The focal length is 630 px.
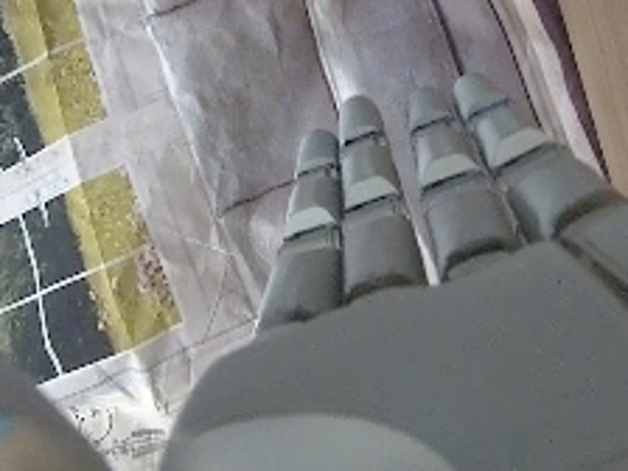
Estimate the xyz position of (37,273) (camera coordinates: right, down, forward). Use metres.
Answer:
(-0.259, 0.029, 0.598)

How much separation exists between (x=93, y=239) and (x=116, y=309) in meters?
0.062

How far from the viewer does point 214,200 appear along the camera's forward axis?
0.592 meters

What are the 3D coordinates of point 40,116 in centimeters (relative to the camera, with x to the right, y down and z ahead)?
(-25.3, -10.4, 57.4)

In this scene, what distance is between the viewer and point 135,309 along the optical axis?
58.3 cm

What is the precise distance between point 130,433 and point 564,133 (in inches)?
19.10

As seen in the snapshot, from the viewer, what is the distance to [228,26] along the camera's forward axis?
1.860 feet

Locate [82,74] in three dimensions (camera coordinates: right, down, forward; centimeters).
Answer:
(-21.4, -13.9, 56.7)

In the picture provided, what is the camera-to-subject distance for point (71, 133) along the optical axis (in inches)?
22.33

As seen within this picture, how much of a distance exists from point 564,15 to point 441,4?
0.112 metres

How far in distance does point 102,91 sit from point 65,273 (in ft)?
0.515

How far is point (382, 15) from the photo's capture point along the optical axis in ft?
1.920

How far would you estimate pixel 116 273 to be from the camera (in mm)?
576

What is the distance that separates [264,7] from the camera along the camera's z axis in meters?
0.569

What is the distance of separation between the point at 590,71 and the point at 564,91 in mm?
59

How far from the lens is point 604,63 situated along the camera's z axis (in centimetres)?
44.1

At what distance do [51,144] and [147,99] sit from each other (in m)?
0.097

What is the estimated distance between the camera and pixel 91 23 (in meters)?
0.572
